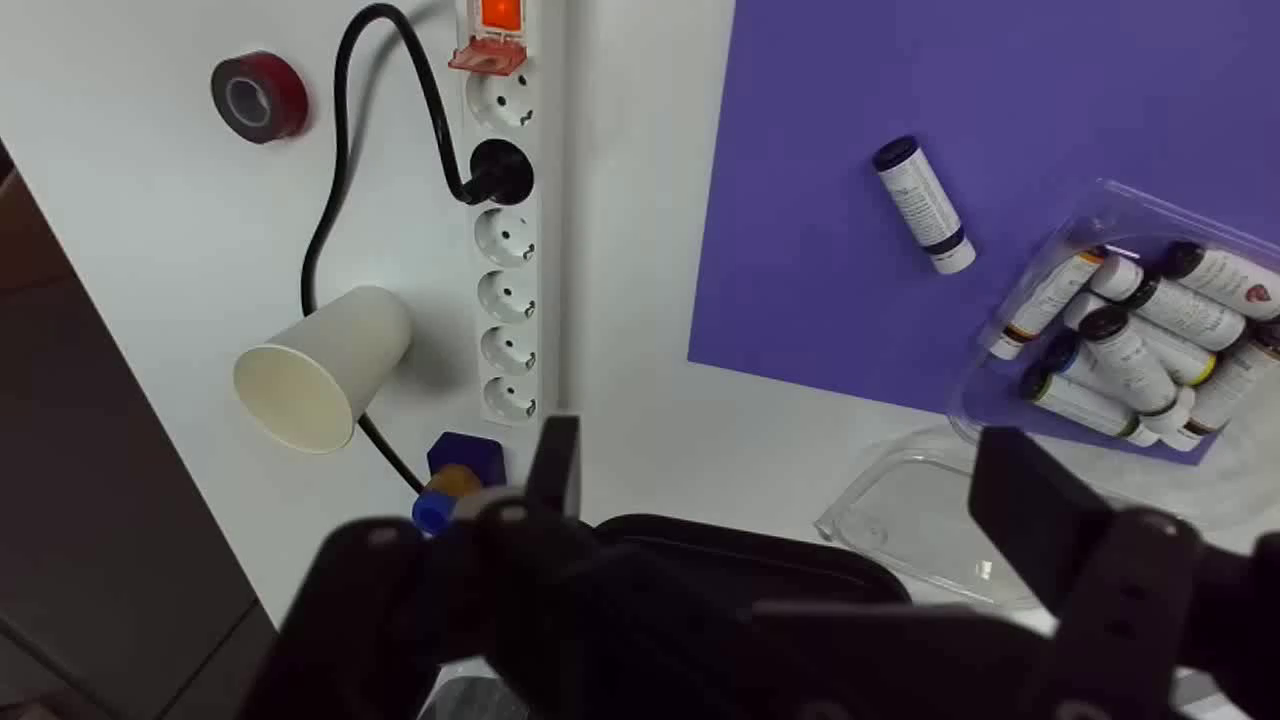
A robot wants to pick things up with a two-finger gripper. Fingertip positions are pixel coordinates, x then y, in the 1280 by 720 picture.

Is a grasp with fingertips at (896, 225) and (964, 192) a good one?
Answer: Yes

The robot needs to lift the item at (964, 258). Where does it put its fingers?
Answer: [[887, 220], [965, 181]]

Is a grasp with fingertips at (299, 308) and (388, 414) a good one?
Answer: Yes

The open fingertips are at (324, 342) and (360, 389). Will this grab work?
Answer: No

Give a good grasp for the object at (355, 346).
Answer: [[299, 309], [383, 418]]

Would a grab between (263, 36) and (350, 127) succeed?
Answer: No

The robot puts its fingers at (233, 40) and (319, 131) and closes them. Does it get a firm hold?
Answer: Yes

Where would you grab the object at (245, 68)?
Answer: [[240, 34], [303, 147]]

